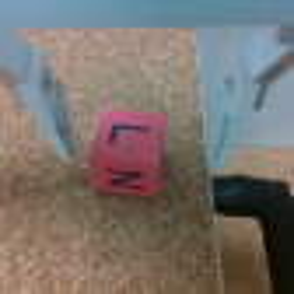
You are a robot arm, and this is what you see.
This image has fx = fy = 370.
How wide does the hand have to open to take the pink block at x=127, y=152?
35 mm
